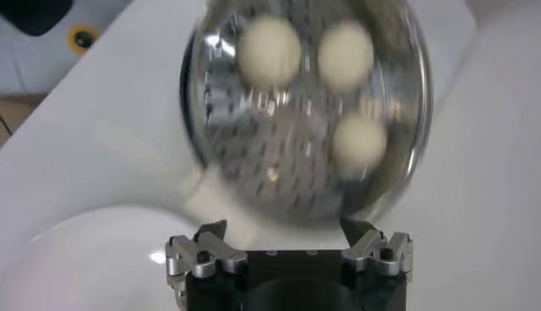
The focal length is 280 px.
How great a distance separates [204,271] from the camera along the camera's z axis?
0.462 feet

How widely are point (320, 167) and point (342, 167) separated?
2.8 cm

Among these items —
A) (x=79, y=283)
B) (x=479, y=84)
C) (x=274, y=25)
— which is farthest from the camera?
(x=479, y=84)

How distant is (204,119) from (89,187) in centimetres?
22.8

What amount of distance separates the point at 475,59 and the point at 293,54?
632mm

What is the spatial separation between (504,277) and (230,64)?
616mm

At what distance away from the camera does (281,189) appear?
1.137ft

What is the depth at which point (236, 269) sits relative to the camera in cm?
14.5

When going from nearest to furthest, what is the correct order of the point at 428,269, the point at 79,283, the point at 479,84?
the point at 79,283 < the point at 428,269 < the point at 479,84

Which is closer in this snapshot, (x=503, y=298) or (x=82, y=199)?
(x=82, y=199)

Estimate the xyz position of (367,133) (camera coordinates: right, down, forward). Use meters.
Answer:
(0.113, -0.032, 0.333)

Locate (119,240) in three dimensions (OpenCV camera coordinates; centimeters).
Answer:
(-22.3, 11.6, 40.3)

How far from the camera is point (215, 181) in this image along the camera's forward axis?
264mm

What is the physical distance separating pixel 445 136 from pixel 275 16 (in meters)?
0.488

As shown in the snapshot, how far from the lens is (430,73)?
349 millimetres

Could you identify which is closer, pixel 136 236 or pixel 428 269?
pixel 136 236

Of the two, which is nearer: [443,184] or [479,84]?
[443,184]

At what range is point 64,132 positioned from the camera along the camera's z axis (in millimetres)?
377

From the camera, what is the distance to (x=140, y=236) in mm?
411

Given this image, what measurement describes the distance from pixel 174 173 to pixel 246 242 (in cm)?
20.7

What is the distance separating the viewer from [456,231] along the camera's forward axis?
0.514 meters

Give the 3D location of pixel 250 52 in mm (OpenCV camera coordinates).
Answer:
(-23, -111, 286)

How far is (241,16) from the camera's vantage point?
1.022 ft
